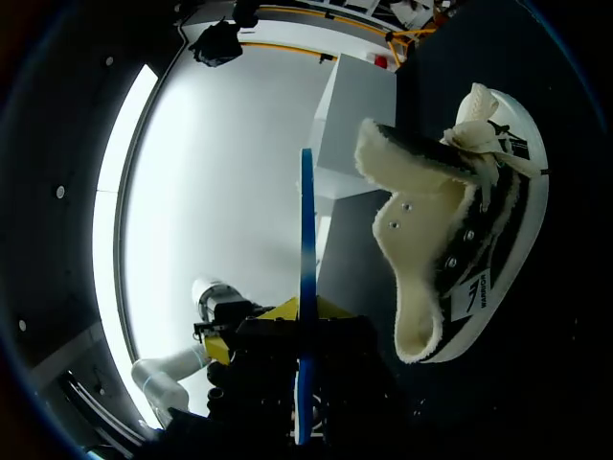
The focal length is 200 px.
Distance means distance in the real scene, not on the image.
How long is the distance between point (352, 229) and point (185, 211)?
4.901 ft

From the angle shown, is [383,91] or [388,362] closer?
[388,362]

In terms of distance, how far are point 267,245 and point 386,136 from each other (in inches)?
60.47

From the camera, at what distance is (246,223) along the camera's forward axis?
5.034ft

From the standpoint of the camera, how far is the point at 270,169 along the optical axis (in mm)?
1524

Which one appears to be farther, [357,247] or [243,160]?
[243,160]

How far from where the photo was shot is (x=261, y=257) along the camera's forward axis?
5.139 ft

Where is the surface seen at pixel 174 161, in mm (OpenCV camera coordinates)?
(-1156, -567, 1418)

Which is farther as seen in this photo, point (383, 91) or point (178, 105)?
point (178, 105)

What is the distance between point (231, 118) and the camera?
1448 mm

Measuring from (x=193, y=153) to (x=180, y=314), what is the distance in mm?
1467

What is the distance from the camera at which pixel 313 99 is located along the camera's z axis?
1.511m

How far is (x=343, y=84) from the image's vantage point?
1.077 feet

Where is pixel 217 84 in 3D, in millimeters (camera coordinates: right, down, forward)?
(-835, -1315, 1400)

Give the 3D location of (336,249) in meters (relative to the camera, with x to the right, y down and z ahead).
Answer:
(0.086, 0.068, 0.600)

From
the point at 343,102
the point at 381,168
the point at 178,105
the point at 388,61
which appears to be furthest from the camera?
the point at 388,61

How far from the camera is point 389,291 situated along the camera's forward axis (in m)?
0.283

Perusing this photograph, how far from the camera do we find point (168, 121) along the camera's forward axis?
54.01 inches

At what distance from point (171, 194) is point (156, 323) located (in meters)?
1.344

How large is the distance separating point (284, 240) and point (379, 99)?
1.333m

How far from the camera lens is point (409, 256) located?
15.2cm

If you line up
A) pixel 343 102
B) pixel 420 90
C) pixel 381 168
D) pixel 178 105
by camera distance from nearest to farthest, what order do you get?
pixel 381 168
pixel 420 90
pixel 343 102
pixel 178 105

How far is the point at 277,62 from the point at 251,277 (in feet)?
6.490
